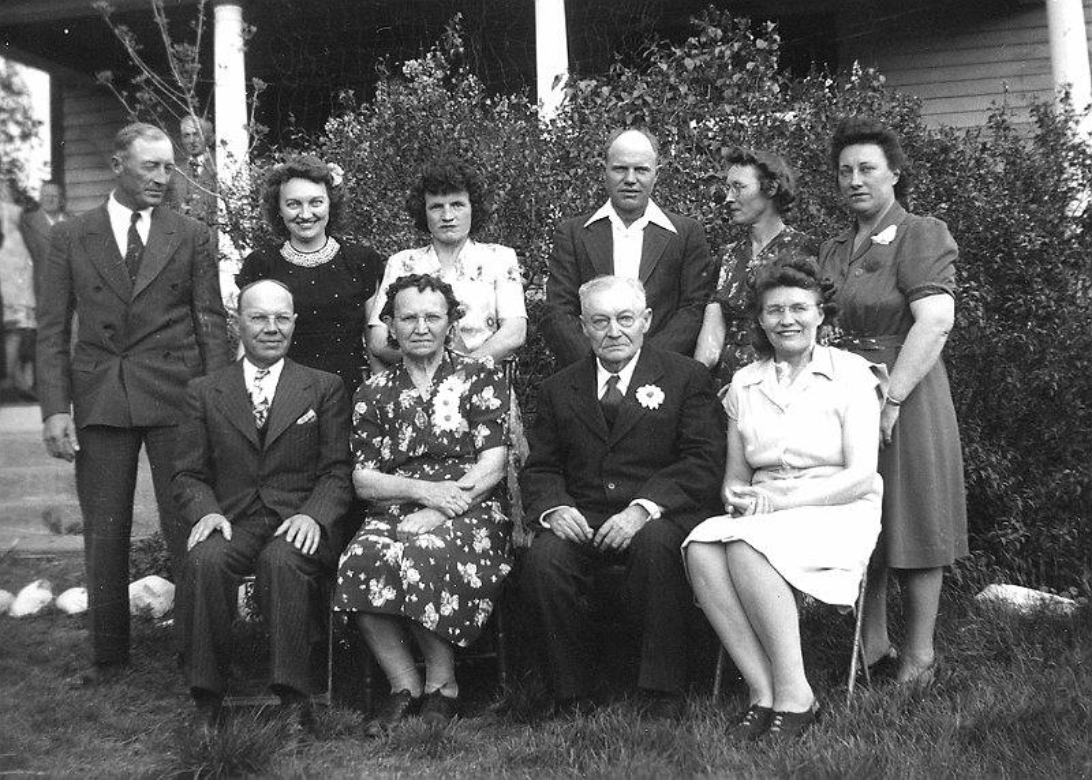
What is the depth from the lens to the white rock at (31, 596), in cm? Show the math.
Edge pixels: (9, 615), (51, 585)
Real size across the line of sight ≈ 21.4 cm
Size in the image = √((51 − 9)² + (615 − 585)²) = 52 px
Focal length ≈ 1180 px
Depth = focal length × real size / size in the image = 1180 × 21.4 / 52 = 485.6 cm
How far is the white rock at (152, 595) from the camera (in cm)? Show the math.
Edge pixels: (128, 597), (174, 597)
Real size across the line of sight ≈ 22.0 cm
Size in the image = 174 − 128 = 46 px
Depth = focal length × real size / size in the image = 1180 × 22.0 / 46 = 564.3 cm
